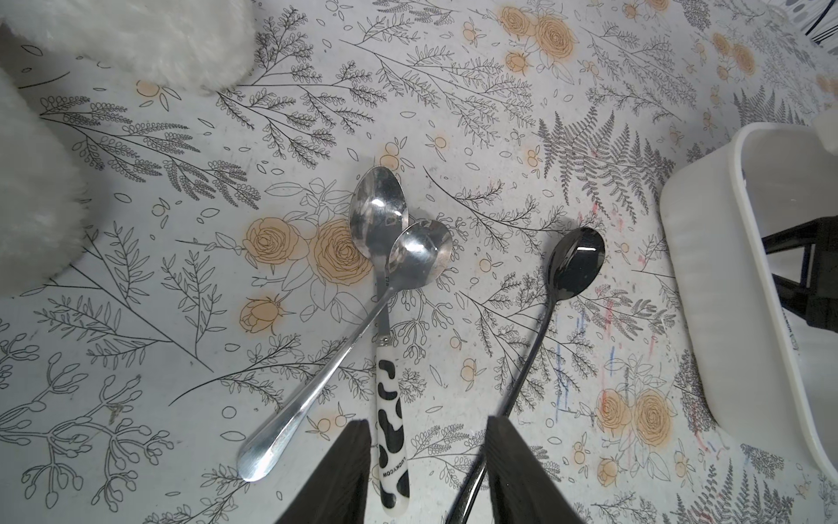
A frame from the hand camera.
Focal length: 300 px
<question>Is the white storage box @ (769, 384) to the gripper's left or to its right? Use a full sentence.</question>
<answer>To grasp the white storage box @ (769, 384), the jaws have to slide right.</answer>
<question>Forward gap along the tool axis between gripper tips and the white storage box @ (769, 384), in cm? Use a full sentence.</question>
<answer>The forward offset of the white storage box @ (769, 384) from the gripper's fingertips along the tool axis is 8.1 centimetres.</answer>
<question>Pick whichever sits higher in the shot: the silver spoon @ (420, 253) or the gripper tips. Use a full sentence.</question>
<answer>In the shot, the silver spoon @ (420, 253) appears higher than the gripper tips.</answer>
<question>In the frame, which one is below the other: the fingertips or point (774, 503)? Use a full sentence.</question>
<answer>In the frame, point (774, 503) is below the fingertips.</answer>
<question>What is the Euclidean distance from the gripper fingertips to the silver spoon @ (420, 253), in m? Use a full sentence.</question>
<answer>The distance separating the silver spoon @ (420, 253) from the fingertips is 0.093 metres.</answer>
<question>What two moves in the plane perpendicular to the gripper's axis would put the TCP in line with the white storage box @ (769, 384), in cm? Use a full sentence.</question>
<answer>The in-plane displacement from the gripper axis to the white storage box @ (769, 384) amounts to 23.5 centimetres to the right and 7.1 centimetres down.</answer>
